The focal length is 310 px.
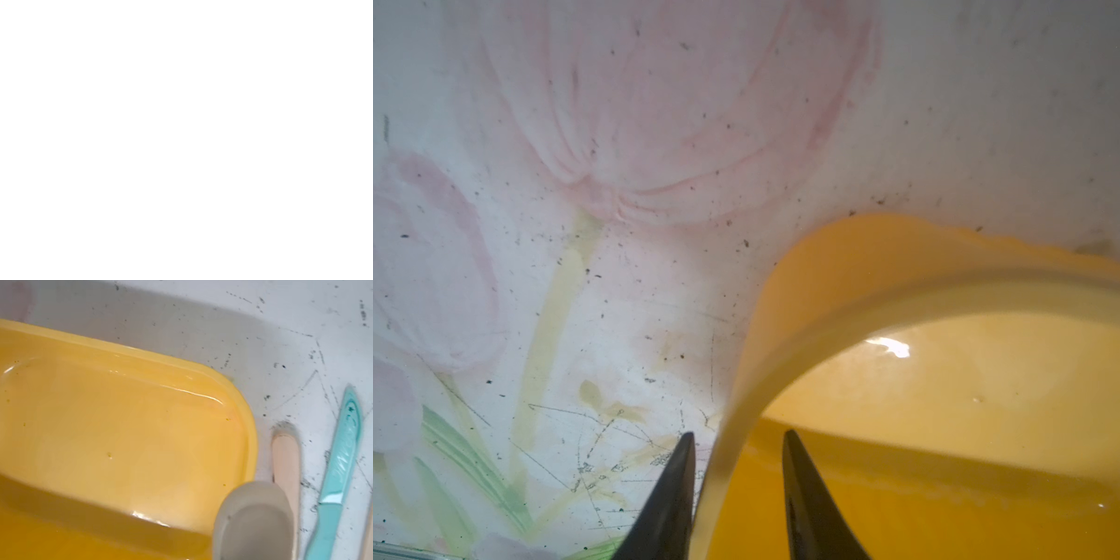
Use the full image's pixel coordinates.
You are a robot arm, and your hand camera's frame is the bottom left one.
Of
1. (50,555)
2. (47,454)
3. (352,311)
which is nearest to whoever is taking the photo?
(352,311)

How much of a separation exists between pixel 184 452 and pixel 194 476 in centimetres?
1.9

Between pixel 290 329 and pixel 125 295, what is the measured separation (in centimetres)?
14.1

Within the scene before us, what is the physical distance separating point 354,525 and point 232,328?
7.00 inches

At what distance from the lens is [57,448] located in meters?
0.29

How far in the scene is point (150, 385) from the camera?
267 mm

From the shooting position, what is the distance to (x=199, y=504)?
0.26 m

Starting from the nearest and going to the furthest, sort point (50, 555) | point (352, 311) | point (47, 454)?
1. point (352, 311)
2. point (50, 555)
3. point (47, 454)

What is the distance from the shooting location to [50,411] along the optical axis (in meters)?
0.29

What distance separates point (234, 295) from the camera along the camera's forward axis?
0.815 ft

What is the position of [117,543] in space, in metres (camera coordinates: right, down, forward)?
(-0.054, 0.096, 0.276)

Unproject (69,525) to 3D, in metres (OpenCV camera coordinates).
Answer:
(-0.096, 0.083, 0.290)

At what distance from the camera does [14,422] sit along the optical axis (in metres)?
0.30

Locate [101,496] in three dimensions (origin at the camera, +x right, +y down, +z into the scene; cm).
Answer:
(-6.8, 6.0, 28.2)

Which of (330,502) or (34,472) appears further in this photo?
(34,472)

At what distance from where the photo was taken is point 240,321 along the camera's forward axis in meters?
0.25

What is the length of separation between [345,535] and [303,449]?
0.07m

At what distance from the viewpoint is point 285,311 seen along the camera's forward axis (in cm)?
23.8

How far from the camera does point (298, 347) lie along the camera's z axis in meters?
0.24

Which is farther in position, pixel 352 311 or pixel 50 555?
pixel 50 555

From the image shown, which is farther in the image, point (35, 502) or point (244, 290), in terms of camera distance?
point (35, 502)

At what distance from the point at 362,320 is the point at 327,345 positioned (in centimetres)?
3.2

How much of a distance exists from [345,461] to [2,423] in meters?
0.29
